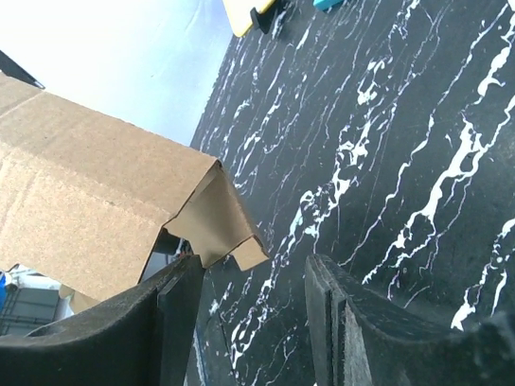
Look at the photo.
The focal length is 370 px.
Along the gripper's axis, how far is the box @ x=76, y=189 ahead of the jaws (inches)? 0.9 inches
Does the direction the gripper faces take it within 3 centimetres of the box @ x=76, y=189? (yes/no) No
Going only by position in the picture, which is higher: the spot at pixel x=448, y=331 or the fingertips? The fingertips
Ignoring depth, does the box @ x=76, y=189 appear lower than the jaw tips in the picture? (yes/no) No
